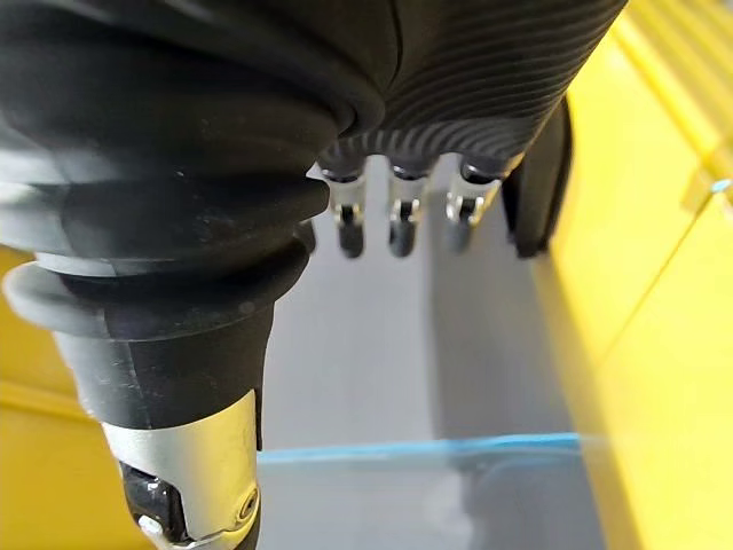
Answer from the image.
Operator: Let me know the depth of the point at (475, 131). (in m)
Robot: 0.093 m
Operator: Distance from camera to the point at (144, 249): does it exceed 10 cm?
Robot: Nope
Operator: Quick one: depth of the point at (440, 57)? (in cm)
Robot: 6.5 cm
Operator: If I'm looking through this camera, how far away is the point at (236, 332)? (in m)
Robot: 0.067 m
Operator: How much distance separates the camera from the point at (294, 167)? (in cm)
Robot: 6.3 cm
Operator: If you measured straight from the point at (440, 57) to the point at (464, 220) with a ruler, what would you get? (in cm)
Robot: 11.1 cm
